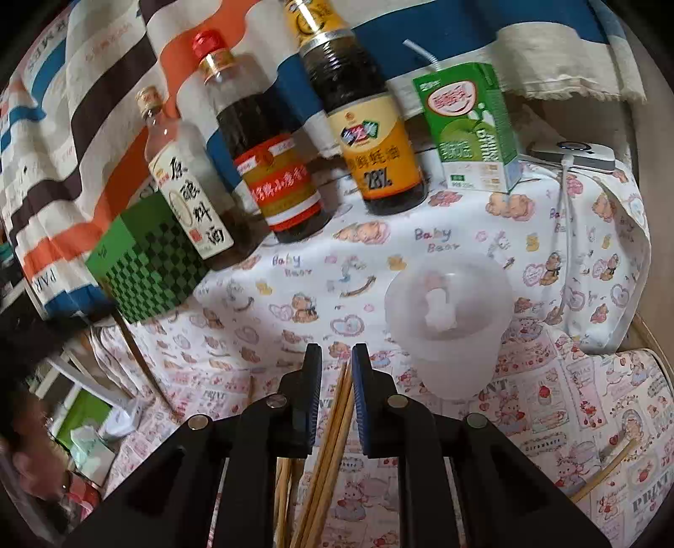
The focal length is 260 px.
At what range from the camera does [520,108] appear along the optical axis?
19.3 centimetres

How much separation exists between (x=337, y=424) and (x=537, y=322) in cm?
23.7

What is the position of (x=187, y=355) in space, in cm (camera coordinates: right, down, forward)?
(-24.7, 11.7, 36.5)

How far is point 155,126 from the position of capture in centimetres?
20.1

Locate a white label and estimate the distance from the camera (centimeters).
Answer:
[185,181], 22.8 centimeters

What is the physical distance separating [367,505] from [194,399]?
314 mm

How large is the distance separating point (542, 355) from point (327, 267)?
22.9 centimetres

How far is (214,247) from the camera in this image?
0.901 ft

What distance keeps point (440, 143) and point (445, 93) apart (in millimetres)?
48

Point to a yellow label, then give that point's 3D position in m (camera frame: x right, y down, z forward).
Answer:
(371, 131), at (0.026, -0.117, 0.172)

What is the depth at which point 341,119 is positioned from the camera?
0.173 m

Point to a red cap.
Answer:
(208, 44)

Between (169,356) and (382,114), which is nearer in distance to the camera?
(382,114)

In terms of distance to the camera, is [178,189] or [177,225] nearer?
[178,189]

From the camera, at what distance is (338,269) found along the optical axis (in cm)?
23.4

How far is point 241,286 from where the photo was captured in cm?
26.3

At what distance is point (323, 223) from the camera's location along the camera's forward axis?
0.259 metres

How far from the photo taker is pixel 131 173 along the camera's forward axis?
0.283 metres

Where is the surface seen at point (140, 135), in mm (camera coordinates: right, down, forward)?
(-293, -221, 253)
